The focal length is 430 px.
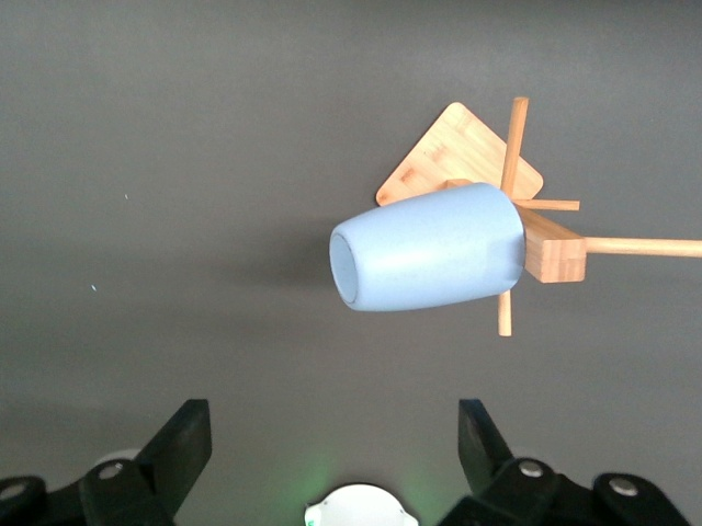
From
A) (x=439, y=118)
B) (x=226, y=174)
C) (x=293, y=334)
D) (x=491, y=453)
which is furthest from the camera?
(x=293, y=334)

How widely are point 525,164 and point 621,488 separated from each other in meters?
0.498

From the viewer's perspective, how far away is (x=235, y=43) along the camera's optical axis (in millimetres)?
519

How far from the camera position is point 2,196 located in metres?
0.588

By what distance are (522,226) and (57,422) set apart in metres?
0.780

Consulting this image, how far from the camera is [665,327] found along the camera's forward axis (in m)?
0.593

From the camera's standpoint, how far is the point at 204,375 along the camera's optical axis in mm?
650

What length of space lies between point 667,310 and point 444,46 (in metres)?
0.470

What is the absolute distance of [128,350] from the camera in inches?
25.37

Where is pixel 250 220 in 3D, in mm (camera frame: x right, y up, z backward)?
(-141, 60, -580)

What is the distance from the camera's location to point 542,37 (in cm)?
50.2

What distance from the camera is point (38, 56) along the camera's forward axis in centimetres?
53.4

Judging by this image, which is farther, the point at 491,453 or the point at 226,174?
the point at 226,174

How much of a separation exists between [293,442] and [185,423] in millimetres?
594

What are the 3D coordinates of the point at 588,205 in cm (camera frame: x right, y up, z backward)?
(30.7, 7.8, -55.2)

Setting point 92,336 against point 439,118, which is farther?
point 92,336

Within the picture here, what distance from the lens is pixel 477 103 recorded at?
0.525m

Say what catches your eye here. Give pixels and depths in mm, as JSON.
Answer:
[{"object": "blue cup", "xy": [430, 248], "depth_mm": 242}, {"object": "wooden rack", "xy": [556, 256], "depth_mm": 236}]
